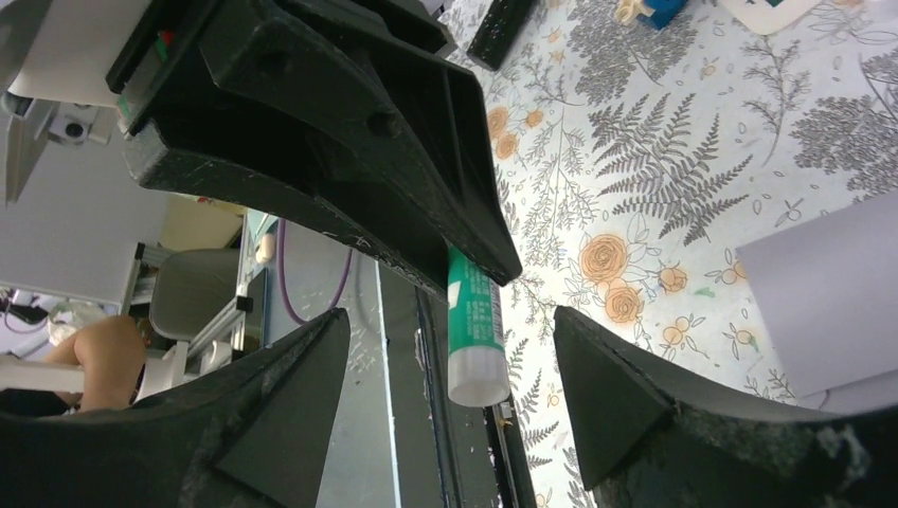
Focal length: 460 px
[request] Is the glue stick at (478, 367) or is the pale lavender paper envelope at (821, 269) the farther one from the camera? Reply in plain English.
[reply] The more distant is the pale lavender paper envelope.
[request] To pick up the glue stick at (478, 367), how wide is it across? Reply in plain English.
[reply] That'd be about 18 millimetres.
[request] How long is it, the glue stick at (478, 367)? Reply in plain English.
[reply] I'd put the glue stick at (478, 367) at 48 millimetres.
